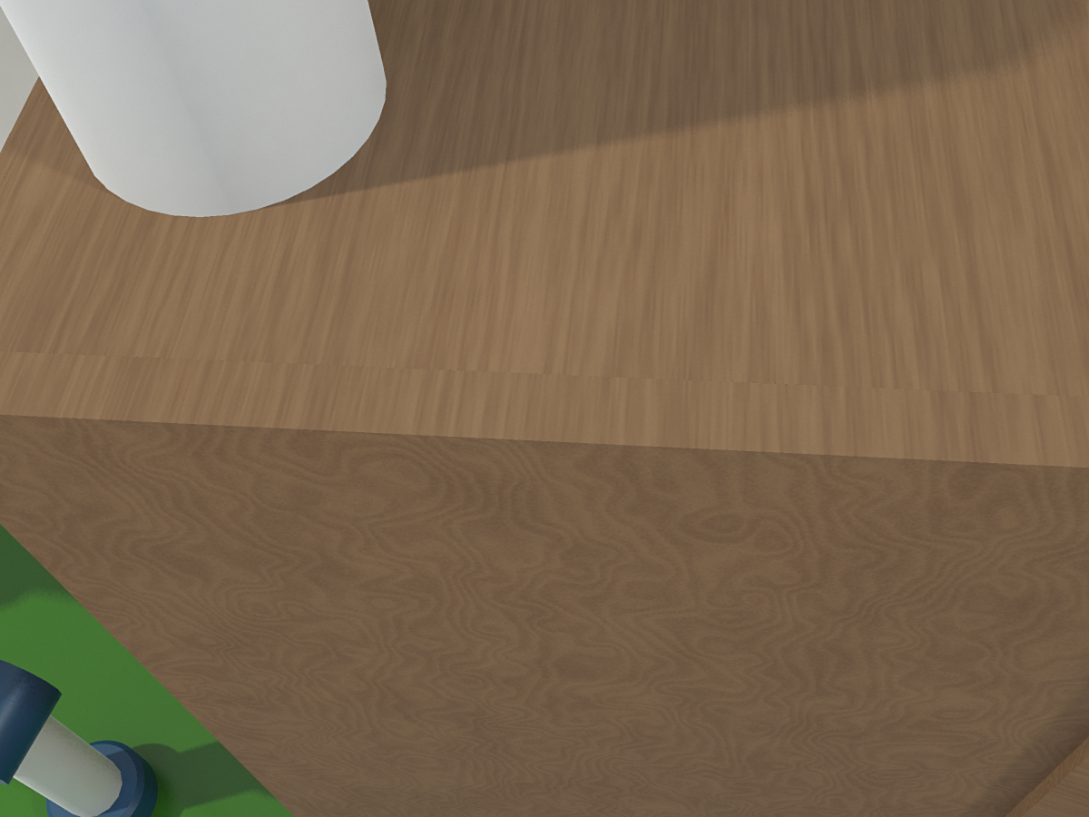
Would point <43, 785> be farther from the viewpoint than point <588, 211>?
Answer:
yes
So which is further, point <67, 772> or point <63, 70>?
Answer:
point <67, 772>
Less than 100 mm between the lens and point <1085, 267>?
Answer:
no
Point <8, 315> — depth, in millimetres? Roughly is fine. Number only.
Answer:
245
